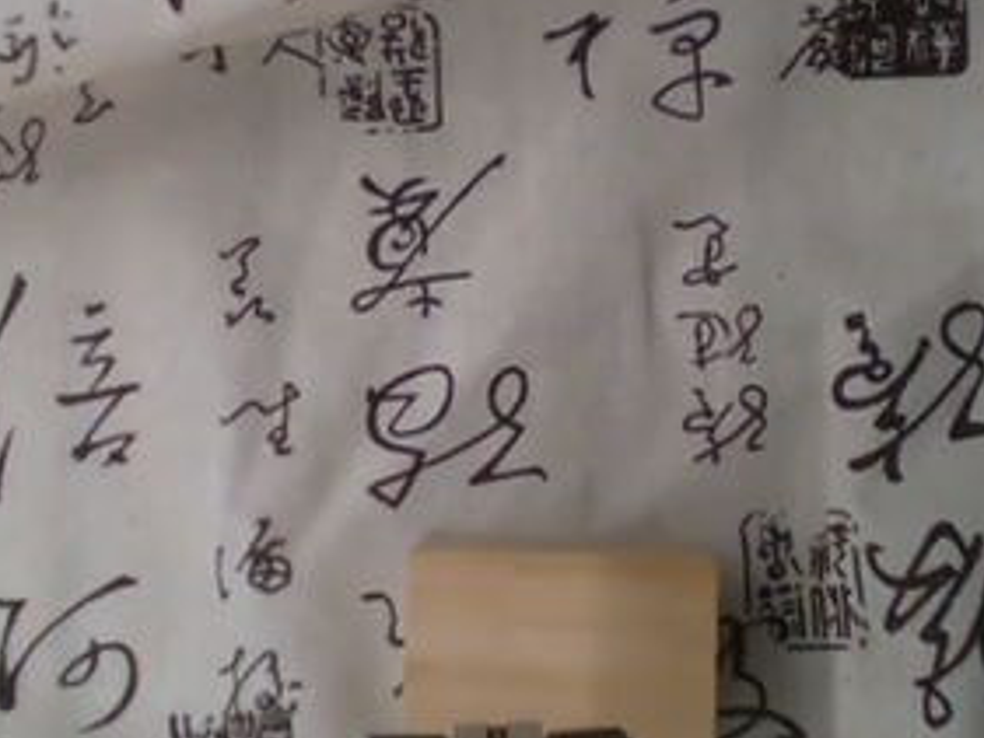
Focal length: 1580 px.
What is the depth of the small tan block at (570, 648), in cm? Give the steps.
Actual size ≈ 5.8 cm
Opposite edges: (408, 634), (711, 661)
Size in the image = √((711 − 408)² + (661 − 634)²) = 304 px
Distance = focal length × actual size ÷ size in the image = 1580 × 5.8 ÷ 304 = 30.1 cm
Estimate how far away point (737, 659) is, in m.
0.36
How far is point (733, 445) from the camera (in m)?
0.36
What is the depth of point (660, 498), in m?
0.36
